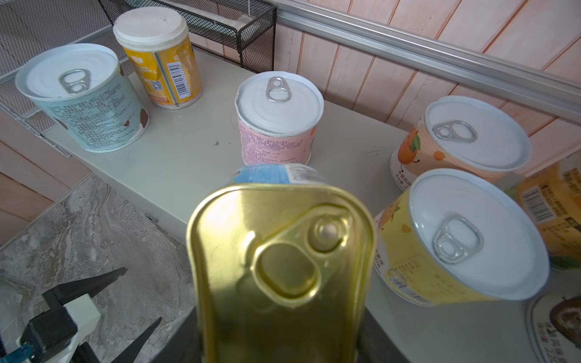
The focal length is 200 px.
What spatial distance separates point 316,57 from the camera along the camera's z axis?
16.51 inches

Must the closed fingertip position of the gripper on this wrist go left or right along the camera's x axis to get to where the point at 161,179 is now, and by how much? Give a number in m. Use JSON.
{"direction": "left", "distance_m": 0.111}

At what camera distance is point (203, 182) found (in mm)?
198

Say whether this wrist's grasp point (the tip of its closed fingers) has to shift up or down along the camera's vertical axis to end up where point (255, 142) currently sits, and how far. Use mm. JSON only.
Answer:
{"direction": "up", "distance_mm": 78}

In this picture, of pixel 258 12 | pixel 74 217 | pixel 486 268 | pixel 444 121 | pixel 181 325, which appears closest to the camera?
pixel 181 325

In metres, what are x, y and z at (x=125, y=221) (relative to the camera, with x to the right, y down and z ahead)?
(-0.394, 0.107, 0.531)

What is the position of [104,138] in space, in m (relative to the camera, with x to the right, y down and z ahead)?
(-0.168, -0.036, 0.199)

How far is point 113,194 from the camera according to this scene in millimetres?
570

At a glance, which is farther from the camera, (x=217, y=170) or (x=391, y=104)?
(x=391, y=104)

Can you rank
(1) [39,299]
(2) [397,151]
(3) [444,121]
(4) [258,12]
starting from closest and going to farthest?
(3) [444,121] < (2) [397,151] < (4) [258,12] < (1) [39,299]

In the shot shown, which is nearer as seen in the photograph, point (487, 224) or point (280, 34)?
point (487, 224)

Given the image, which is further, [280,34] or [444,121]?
[280,34]

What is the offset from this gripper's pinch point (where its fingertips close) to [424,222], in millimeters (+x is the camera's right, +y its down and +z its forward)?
(89, -26, 27)

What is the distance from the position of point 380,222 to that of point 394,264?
3.2 centimetres

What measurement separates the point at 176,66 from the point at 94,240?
52.2 centimetres

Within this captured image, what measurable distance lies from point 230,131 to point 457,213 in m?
0.21

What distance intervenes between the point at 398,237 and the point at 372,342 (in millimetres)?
89

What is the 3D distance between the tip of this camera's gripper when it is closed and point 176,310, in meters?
0.46

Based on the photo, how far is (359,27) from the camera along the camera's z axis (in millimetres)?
315

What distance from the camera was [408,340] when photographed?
142 millimetres

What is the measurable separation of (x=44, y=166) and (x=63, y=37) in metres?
0.32

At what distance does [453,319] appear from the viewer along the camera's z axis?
149 millimetres

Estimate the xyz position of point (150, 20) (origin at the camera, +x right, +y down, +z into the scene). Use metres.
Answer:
(-0.122, -0.144, 0.198)

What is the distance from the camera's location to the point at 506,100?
318 millimetres

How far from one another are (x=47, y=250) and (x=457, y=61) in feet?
2.94

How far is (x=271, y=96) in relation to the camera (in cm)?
17.4

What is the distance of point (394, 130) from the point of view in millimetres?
245
